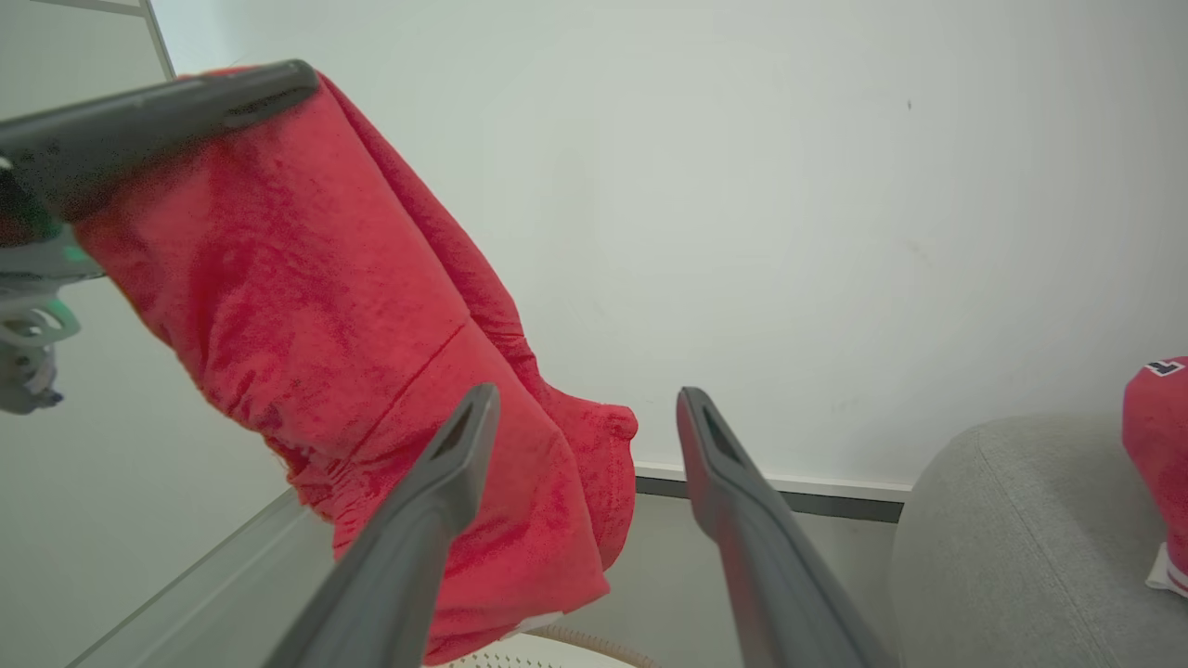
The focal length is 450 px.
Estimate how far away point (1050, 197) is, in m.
0.469
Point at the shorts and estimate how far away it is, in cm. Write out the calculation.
Location: (353, 325)
Edge pixels: (205, 143), (582, 605)
Size in the image = sqrt((582 - 205)^2 + (605 - 143)^2) = 596 px
Actual size ≈ 20.5 cm
Distance from the camera = focal length * actual size / size in the image = 450 * 20.5 / 596 = 15.5 cm
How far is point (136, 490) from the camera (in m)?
0.652
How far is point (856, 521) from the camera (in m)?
0.720
